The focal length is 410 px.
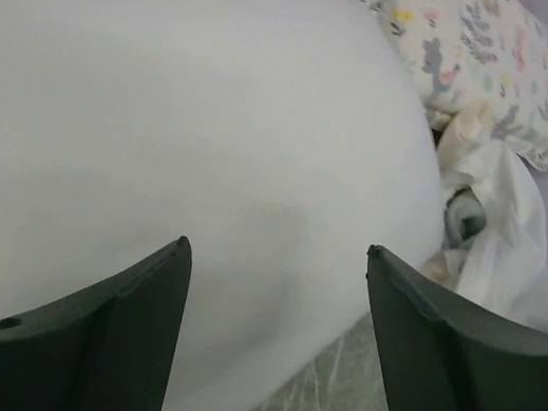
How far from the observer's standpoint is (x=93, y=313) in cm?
8.4

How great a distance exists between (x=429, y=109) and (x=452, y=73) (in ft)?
0.182

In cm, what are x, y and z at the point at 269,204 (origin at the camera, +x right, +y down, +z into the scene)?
(-0.2, -0.1, 20.9)

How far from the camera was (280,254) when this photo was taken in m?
0.210

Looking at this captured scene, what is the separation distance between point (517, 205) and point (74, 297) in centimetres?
52.8

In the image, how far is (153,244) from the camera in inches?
7.17

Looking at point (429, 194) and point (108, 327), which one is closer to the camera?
point (108, 327)

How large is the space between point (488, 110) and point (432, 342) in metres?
0.632

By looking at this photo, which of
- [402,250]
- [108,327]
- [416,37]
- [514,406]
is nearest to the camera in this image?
[514,406]

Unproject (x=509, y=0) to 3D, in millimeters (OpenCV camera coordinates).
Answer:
(390, -339, 655)

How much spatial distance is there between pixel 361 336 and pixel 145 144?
39.5 centimetres

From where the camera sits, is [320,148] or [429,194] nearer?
[320,148]

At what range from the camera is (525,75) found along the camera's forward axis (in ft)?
2.176

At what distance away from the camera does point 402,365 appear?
0.099 meters

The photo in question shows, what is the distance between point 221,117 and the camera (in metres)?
0.202

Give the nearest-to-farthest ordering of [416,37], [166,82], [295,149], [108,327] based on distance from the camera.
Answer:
1. [108,327]
2. [166,82]
3. [295,149]
4. [416,37]

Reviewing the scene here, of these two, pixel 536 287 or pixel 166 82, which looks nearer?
pixel 166 82

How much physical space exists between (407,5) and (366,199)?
0.391 m

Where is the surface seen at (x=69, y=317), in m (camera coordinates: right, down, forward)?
(-0.040, 0.022, 0.082)

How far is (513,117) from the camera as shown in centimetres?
65.1

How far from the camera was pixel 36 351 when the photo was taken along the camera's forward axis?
0.212ft

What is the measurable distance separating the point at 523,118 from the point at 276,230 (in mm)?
638

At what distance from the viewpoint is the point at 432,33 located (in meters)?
0.521
